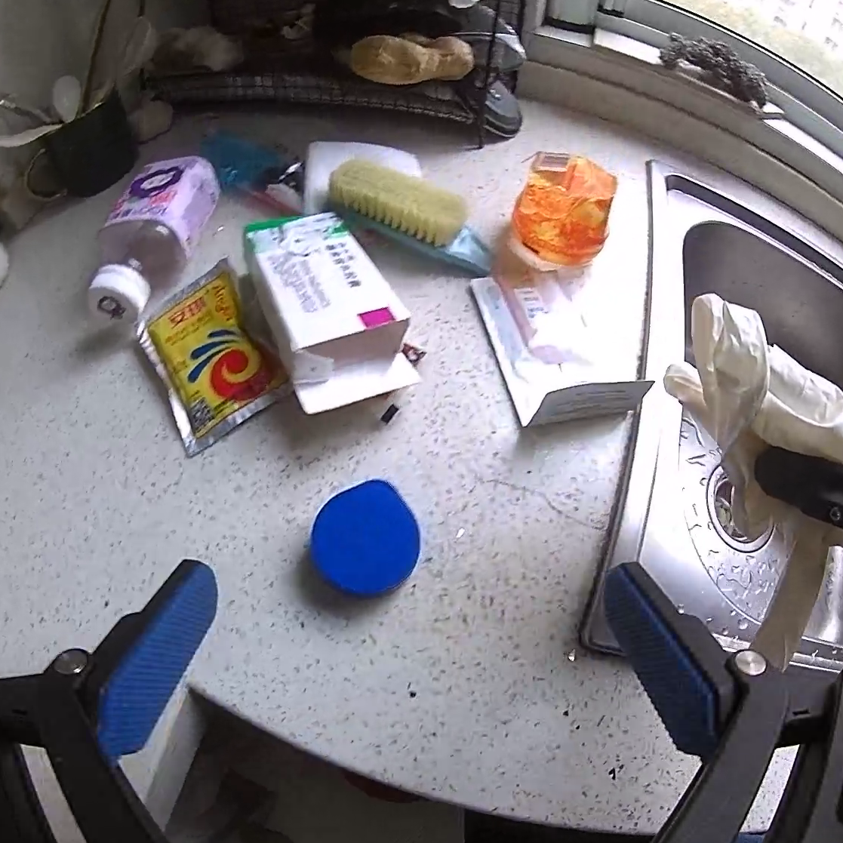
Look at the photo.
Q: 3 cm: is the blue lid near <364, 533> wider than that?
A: yes
